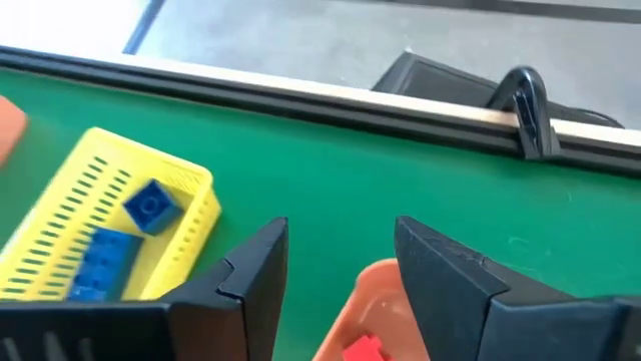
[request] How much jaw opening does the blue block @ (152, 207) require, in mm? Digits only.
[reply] 35
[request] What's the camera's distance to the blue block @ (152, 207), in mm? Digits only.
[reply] 263
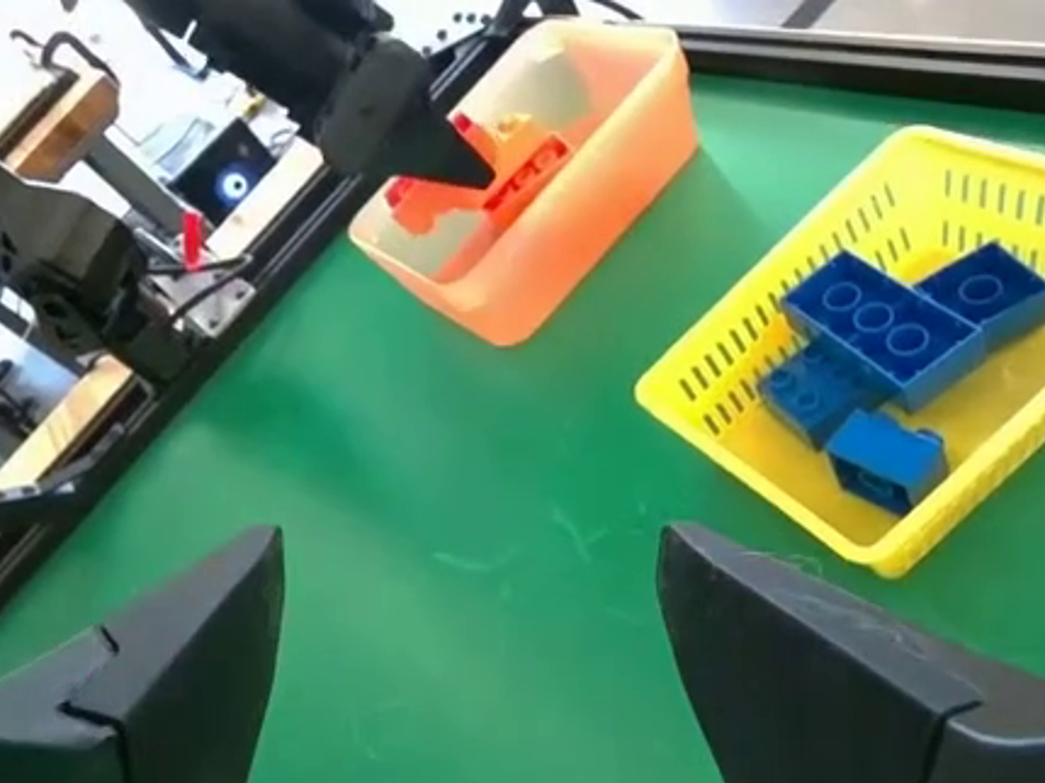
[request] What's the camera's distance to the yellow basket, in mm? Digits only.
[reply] 309
